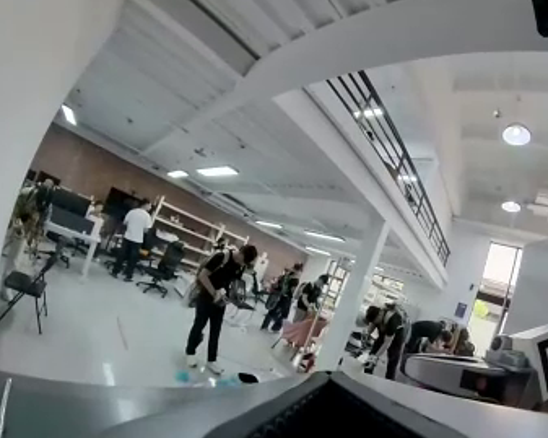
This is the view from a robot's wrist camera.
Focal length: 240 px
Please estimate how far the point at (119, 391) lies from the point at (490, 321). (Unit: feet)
Approx. 27.1 feet.
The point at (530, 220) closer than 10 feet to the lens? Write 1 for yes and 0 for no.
0
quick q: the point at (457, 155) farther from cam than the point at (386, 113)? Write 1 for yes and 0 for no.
1
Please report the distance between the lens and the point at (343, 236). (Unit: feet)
Approx. 16.6 feet.
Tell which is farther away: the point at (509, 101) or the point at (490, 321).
The point at (490, 321).
